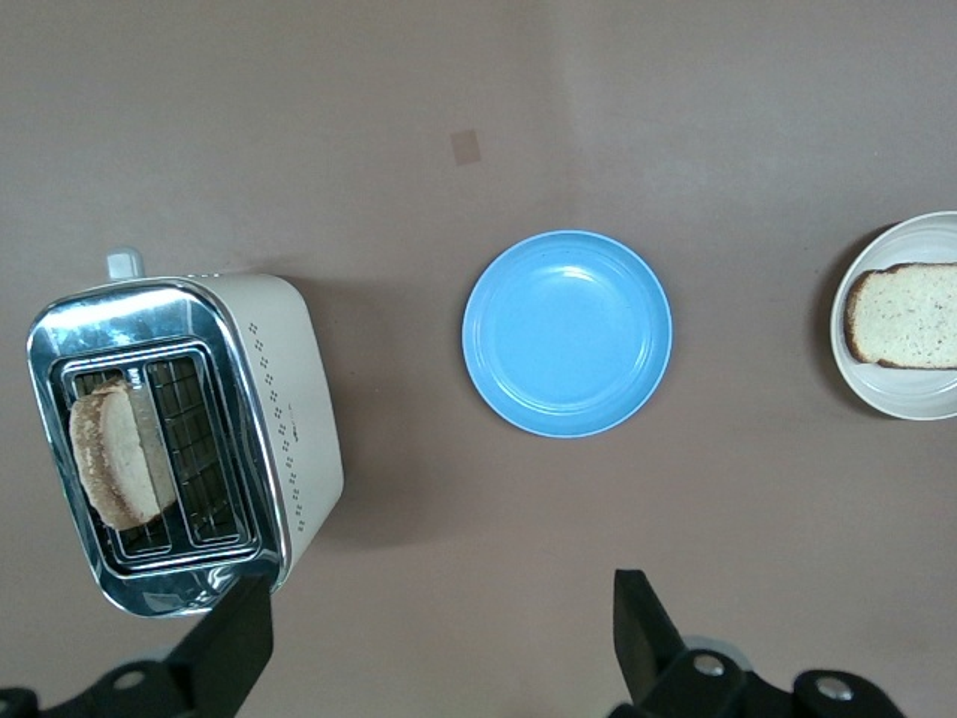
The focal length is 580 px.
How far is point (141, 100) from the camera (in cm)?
54.3
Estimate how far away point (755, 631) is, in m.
0.629
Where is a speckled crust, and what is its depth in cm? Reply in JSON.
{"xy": [859, 284], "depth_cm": 55.1}
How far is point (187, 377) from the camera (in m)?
0.413
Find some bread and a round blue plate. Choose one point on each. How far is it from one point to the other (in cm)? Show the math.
Bread: pixel (902, 307), depth ≈ 55.0 cm
Round blue plate: pixel (565, 328), depth ≈ 56.5 cm
Gap in the image plane ≈ 32.2 cm
Depth gap = 56.5 - 55.0 = 1.5 cm
Distance = √(gap in the image plane² + depth gap²) = √(32.2² + 1.5²) = 32.2 cm
